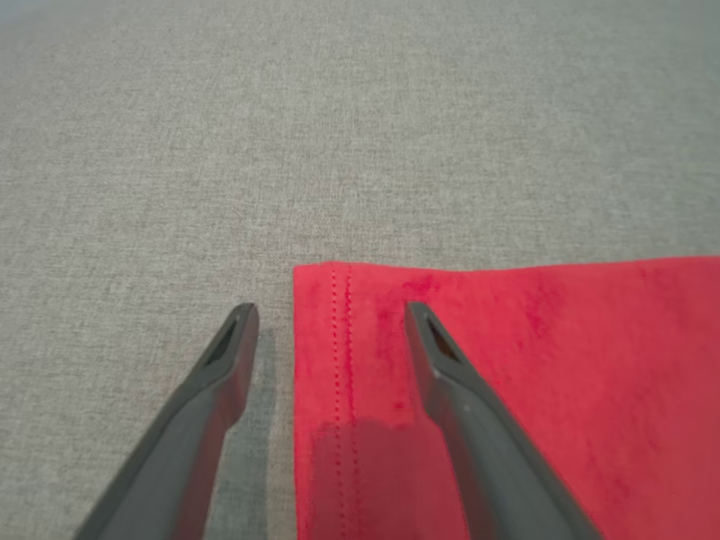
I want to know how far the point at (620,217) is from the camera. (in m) 0.139 m
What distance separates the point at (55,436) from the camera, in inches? 4.1 in
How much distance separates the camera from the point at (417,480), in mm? 100 mm
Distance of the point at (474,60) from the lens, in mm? 186 mm
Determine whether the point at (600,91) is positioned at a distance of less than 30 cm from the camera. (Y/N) Y
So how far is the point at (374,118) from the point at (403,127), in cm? 1.3 cm
